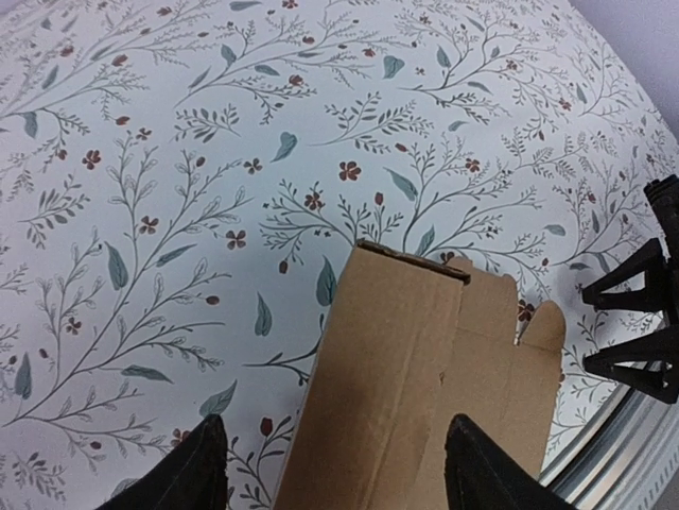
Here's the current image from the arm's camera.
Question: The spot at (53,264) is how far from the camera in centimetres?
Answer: About 20.2 cm.

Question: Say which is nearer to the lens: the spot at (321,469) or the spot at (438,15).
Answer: The spot at (321,469).

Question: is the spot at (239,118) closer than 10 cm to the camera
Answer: No.

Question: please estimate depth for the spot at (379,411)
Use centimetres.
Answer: About 12.5 cm.

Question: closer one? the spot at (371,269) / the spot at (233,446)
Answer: The spot at (371,269).

